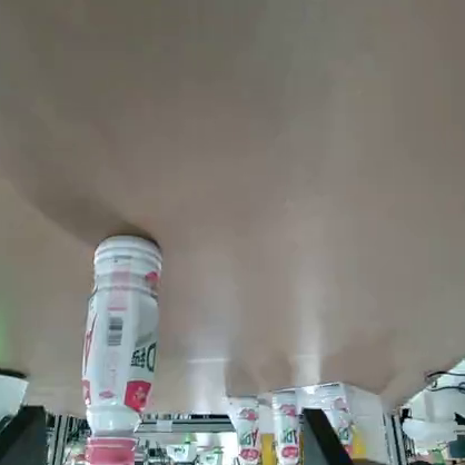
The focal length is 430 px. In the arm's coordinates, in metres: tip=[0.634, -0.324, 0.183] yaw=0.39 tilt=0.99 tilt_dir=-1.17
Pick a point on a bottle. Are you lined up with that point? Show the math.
Bottle: pixel (119, 346)
Spot straight below the gripper: (183, 60)
Gap right in the picture ≈ -0.060 m
Gap up in the picture ≈ -0.189 m
Picture right, in the arm's axes = (cos(yaw), sin(yaw)) = (cos(0.39), sin(0.39)) = (0.925, 0.380)
Picture up, in the arm's axes = (-sin(yaw), cos(yaw)) = (-0.380, 0.925)
Move = gap right * picture right + gap up * picture up = -0.060 * (0.925, 0.380) + (-0.189) * (-0.380, 0.925) = (0.016, -0.198) m
New position = tip + move = (0.634, -0.324) + (0.016, -0.198) = (0.650, -0.522) m
Length of the move = sqrt(0.016^2 + (-0.198)^2) = 0.199 m
Lined up (within 0.02 m)? 0.199 >= 0.02, so no
